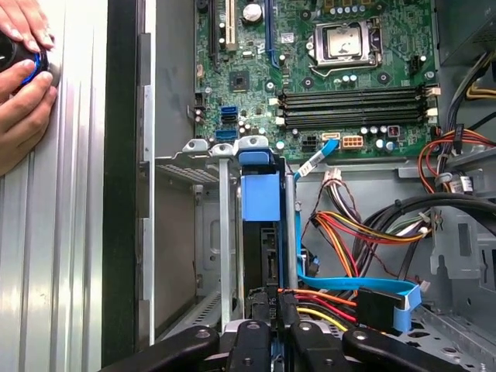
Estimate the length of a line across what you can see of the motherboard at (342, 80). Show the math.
Physical span ≈ 24.9 cm
Edges: (195, 80), (435, 80)
Apparent span = 435 - 195 = 240 px
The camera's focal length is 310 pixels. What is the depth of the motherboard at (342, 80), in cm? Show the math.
Distance = focal length × physical span / apparent span = 310 × 24.9 / 240 = 32.2 cm
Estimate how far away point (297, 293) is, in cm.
17.4
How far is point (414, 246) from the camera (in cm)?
29.9
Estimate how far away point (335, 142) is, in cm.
27.3
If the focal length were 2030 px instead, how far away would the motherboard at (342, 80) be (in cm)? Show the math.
Distance = focal length × physical span / apparent span = 2030 × 24.9 / 240 = 210.6 cm
